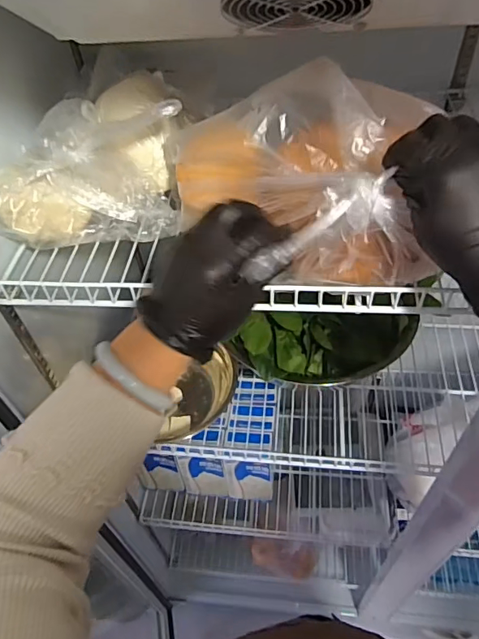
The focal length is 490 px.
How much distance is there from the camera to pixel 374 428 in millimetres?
1126

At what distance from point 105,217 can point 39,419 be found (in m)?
0.24

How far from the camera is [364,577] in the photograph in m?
1.22

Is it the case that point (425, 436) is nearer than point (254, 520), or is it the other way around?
point (254, 520)

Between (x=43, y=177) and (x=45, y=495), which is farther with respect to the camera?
(x=43, y=177)

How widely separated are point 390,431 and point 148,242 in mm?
808

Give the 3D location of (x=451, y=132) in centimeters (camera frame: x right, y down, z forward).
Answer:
(14.5, -12.8, 34.4)

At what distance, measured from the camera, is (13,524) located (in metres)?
0.34

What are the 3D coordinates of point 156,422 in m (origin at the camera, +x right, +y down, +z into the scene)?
(-0.069, 0.085, 0.397)

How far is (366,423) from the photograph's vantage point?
113.4cm

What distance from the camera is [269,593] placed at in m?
1.29

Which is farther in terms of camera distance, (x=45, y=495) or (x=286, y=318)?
(x=286, y=318)

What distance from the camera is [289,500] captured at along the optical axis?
100.8 cm

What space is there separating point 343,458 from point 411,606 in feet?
1.52

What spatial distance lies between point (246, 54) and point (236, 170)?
0.21m

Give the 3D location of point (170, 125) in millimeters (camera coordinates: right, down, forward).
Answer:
(-76, -213, 544)

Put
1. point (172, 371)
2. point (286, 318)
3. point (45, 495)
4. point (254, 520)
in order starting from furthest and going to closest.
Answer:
point (254, 520), point (286, 318), point (172, 371), point (45, 495)

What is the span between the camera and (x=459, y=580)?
1191 millimetres

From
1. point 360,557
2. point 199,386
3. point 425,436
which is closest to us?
point 199,386

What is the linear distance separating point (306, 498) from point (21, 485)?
0.77 metres

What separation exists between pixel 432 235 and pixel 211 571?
3.868ft

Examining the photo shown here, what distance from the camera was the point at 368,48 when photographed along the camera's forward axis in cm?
56.0

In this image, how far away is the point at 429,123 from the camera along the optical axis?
35.5 cm
